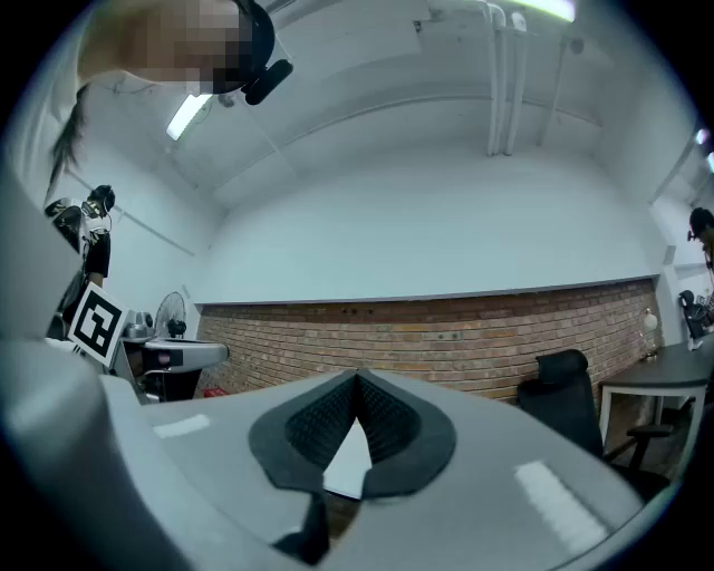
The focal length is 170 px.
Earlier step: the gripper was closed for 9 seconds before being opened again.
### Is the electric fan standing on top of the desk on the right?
No, it's on the left.

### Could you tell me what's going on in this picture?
A fisheye view past a gripper's dark jaws shows a white-walled room with a low band of brick, a fan, a desk and office seating, with a person leaning in at the upper left.

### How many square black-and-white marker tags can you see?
There is one black-and-white marker tag.

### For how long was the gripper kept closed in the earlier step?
9 seconds

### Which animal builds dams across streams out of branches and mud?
Beavers build dams out of branches and mud.

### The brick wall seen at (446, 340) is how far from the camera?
37.8 inches

